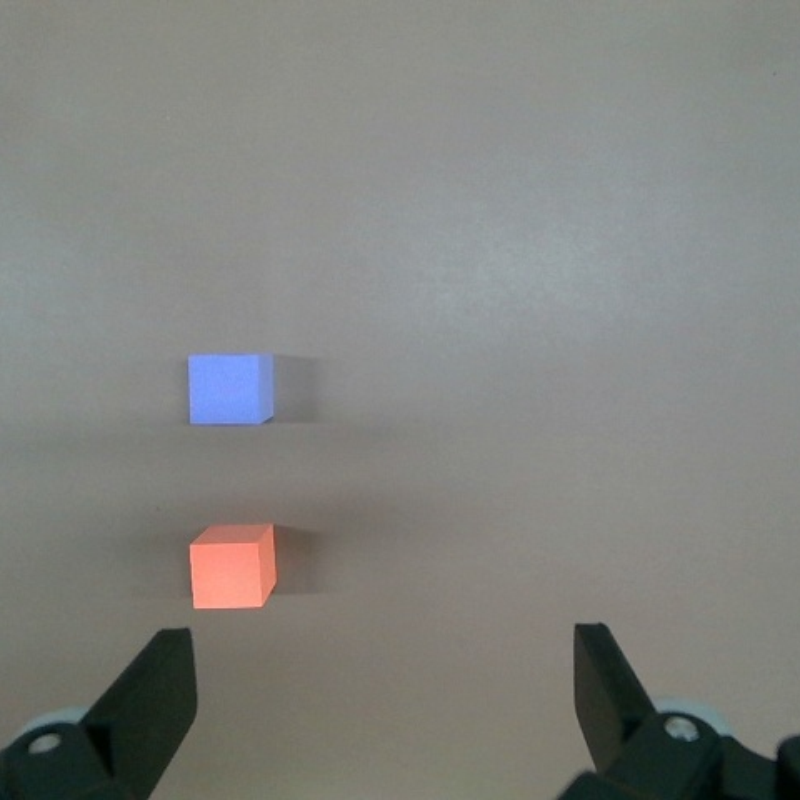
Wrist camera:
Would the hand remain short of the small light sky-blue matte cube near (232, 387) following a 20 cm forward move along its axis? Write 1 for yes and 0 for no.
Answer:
1
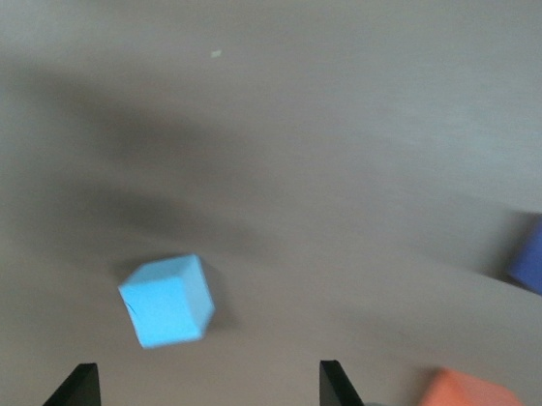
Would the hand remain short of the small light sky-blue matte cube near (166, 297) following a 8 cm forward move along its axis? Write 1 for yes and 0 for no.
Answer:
1
